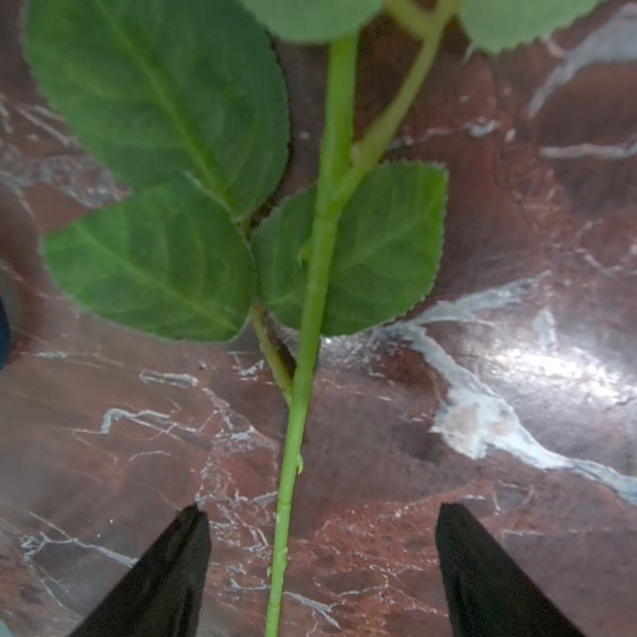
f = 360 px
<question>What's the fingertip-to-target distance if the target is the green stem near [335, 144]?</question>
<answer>~3.4 in</answer>
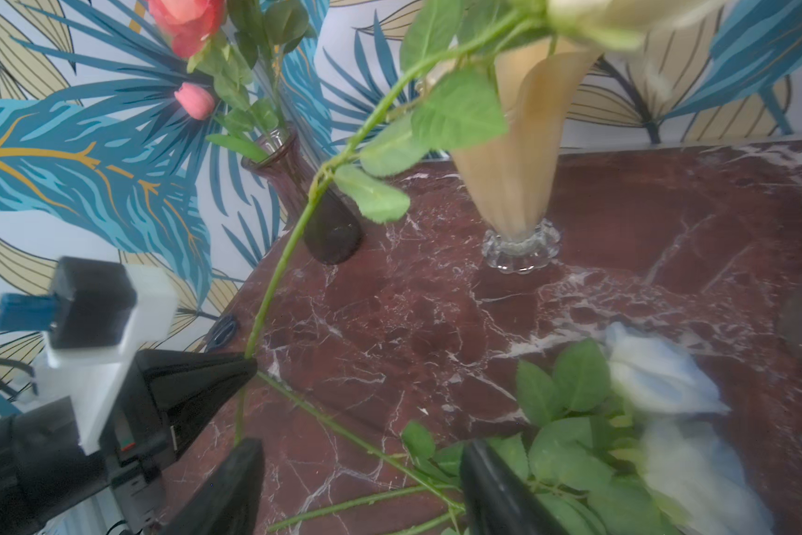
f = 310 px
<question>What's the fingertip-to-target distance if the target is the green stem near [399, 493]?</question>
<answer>~10.9 in</answer>
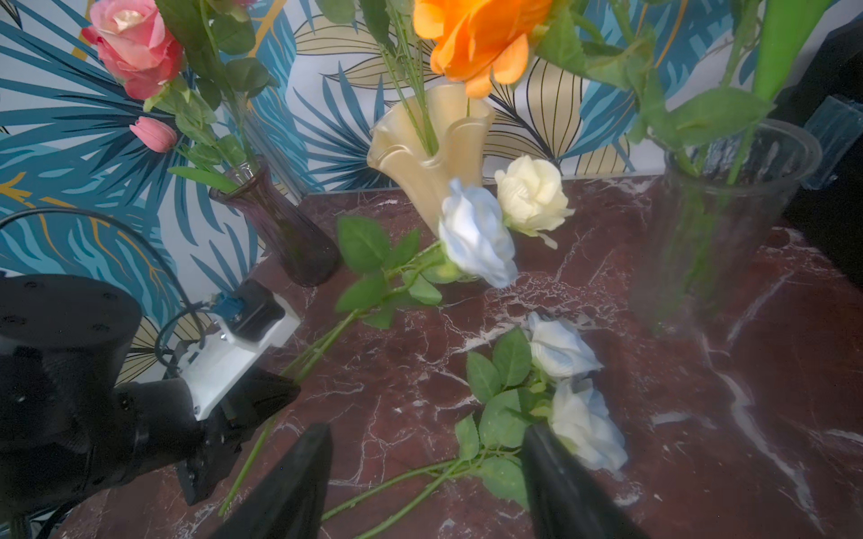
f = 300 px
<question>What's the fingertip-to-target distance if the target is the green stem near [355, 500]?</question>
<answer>~12.7 in</answer>
